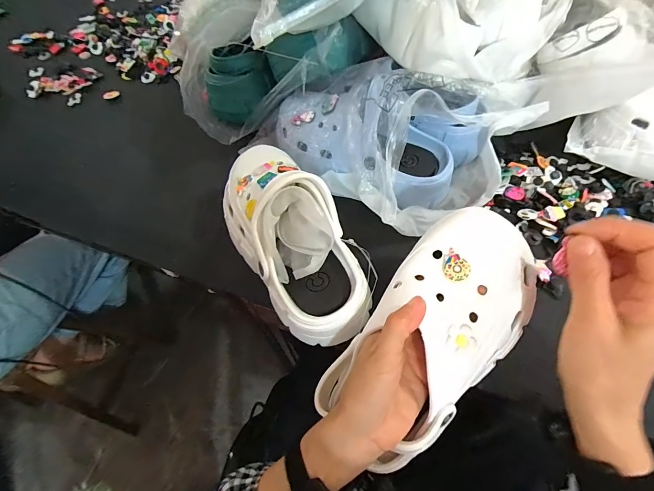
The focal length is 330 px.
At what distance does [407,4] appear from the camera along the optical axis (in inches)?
15.00

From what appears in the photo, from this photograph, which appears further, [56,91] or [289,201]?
[56,91]

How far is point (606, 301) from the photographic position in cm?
20.8

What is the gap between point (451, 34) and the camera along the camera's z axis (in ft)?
1.150

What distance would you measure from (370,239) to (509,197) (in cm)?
18.8

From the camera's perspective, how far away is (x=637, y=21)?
0.393m

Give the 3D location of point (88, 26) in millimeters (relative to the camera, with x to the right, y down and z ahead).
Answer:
(-530, -486, 737)

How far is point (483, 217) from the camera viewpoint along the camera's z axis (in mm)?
284

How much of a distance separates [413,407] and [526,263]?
149mm

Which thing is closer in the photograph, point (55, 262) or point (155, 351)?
point (55, 262)

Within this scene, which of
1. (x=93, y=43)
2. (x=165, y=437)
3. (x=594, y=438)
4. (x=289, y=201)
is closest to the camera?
(x=594, y=438)

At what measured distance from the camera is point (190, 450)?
954 mm

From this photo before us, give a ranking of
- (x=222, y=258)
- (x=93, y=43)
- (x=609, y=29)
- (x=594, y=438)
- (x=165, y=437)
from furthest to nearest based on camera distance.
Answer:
(x=222, y=258)
(x=165, y=437)
(x=93, y=43)
(x=609, y=29)
(x=594, y=438)

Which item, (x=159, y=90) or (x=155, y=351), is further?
(x=155, y=351)

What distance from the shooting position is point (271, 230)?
1.051 feet

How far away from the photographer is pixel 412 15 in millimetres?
375

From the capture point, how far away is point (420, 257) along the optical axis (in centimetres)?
29.4

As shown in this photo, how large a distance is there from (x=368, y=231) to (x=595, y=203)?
287 mm

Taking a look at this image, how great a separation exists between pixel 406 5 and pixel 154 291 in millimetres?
1037

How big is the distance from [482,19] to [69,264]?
2.742ft

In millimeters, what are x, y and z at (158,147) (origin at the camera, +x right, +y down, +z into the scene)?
(-444, -258, 871)

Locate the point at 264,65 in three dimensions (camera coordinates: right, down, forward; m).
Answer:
(-0.087, -0.250, 0.460)

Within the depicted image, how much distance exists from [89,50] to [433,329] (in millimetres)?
860
